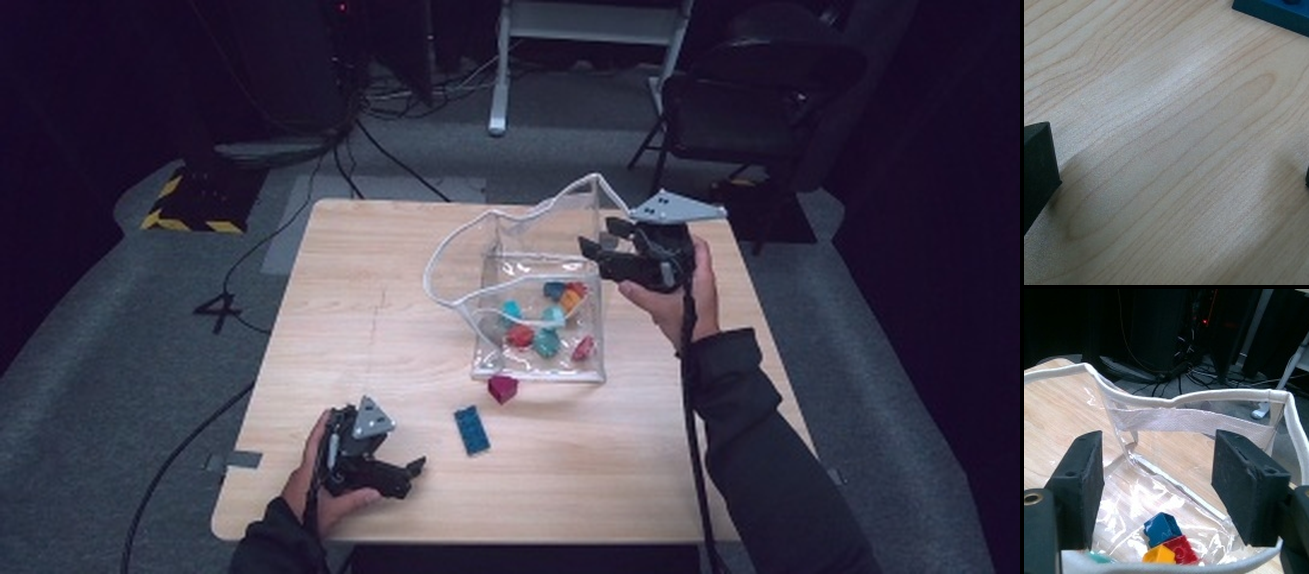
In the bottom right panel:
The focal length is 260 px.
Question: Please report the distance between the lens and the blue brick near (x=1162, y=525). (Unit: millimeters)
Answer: 299 mm

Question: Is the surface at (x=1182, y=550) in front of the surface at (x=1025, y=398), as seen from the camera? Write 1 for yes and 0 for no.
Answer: 1

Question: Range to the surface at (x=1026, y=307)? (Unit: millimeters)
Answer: 1255 mm

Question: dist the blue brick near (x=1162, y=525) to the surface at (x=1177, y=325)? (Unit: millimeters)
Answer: 1386 mm

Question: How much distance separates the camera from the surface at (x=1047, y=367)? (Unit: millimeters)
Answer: 551 mm

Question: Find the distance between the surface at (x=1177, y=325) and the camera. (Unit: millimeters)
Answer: 1484 mm

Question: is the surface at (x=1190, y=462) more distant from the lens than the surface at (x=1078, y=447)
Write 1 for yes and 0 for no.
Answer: 1

